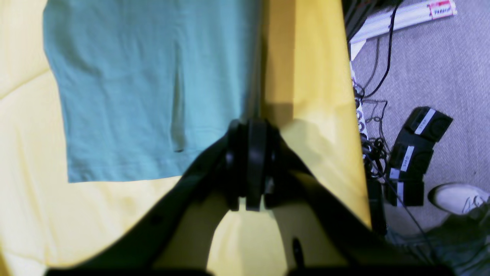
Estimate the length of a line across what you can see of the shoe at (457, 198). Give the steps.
Physical size ≈ 11.6 cm
Edges: (455, 214), (460, 183)
Size in pixels = √((460 - 455)² + (214 - 183)²) = 31 px
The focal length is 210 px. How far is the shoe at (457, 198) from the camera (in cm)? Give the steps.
Depth = focal length × physical size / size in pixels = 210 × 11.6 / 31 = 78.6 cm
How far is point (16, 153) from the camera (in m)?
0.268
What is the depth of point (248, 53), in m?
0.163
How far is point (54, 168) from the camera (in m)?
0.254
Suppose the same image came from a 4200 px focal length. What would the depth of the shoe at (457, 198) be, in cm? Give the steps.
Depth = focal length × physical size / size in pixels = 4200 × 11.6 / 31 = 1571.6 cm
